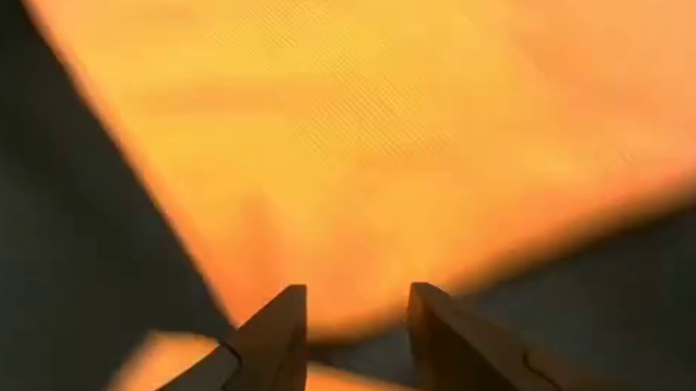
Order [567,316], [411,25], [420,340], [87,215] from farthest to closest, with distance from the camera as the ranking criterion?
[411,25], [87,215], [567,316], [420,340]

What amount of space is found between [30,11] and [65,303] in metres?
0.171

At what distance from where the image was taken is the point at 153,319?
151 millimetres

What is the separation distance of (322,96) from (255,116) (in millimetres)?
28

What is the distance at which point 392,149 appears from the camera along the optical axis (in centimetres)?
17.7

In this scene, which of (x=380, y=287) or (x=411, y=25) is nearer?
(x=380, y=287)

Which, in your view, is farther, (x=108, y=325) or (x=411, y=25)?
(x=411, y=25)

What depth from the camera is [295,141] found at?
182mm

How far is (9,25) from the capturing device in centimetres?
23.5

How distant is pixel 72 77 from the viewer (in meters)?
0.211

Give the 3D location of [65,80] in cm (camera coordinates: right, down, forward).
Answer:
(-12.9, -5.3, 21.1)

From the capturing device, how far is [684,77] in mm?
185

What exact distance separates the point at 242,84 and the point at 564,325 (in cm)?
14.7

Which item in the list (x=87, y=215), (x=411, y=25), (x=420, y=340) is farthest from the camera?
(x=411, y=25)

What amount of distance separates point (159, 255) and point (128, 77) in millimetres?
91

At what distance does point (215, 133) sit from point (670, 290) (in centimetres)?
16.1

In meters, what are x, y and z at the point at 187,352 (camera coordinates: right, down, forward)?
(-0.050, 0.049, 0.144)

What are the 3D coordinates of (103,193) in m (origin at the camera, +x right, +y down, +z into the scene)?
(-0.094, -0.001, 0.178)

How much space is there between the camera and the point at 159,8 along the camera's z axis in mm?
228

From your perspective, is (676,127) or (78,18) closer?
(676,127)

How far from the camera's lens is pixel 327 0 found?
0.219 m

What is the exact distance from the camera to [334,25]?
0.211 m

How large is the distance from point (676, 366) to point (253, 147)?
14.9 centimetres
